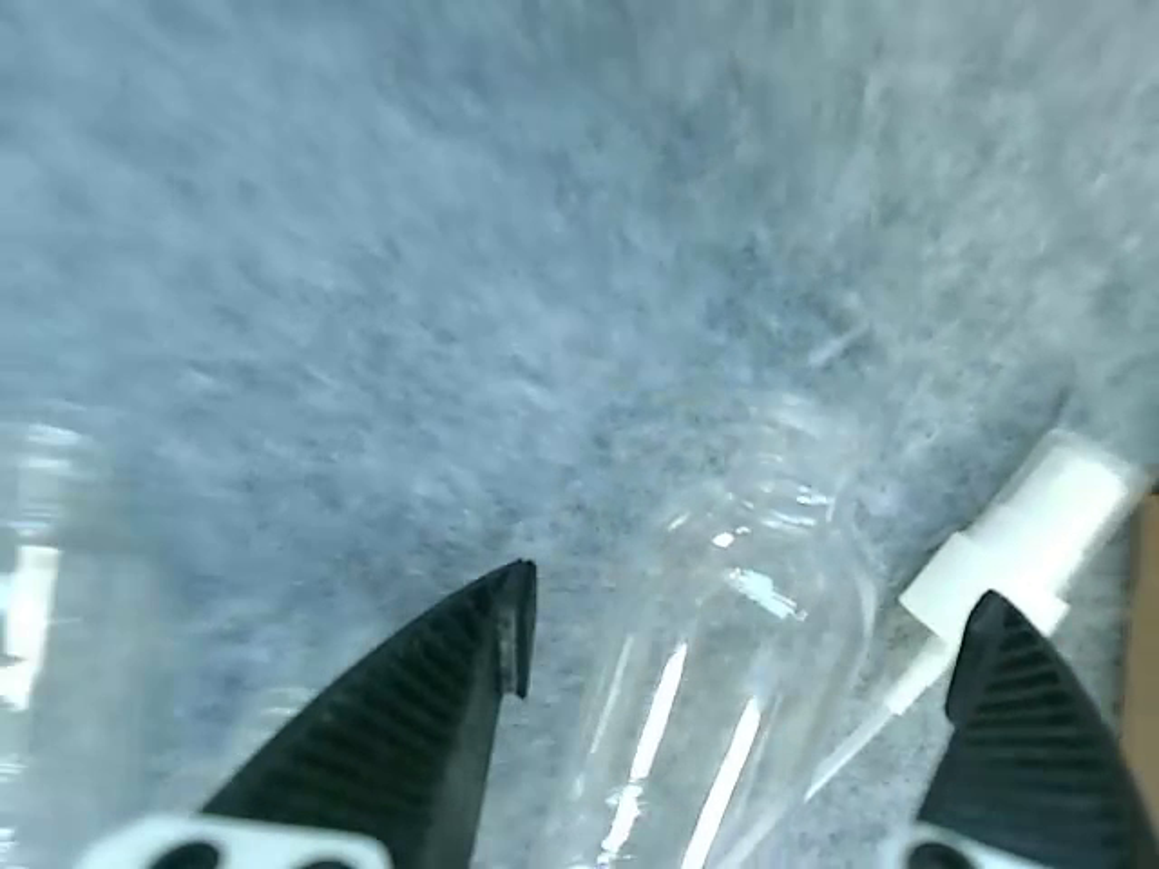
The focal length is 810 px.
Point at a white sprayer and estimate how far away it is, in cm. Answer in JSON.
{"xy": [1024, 533], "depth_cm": 13.9}
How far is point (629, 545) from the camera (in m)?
0.15
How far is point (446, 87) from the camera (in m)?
0.13
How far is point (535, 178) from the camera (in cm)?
13.8
